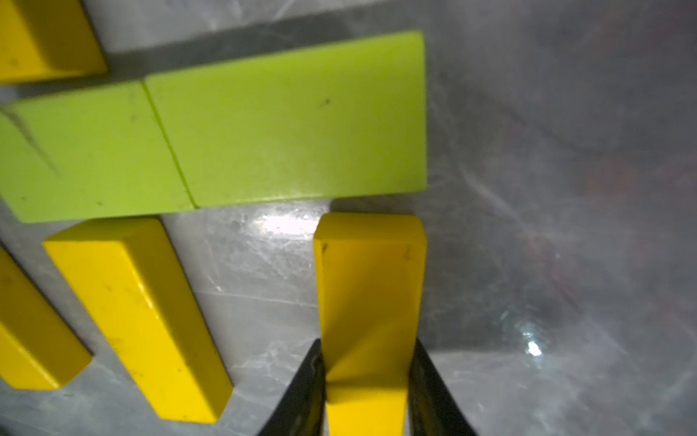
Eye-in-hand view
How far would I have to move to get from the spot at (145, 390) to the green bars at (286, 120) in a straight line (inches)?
5 inches
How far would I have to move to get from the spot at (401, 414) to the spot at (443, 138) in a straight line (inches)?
4 inches
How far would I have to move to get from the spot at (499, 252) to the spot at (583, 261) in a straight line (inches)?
1 inch
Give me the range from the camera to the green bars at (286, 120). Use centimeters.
5 centimeters
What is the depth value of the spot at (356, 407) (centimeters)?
9 centimeters
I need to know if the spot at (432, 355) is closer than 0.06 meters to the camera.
Nope
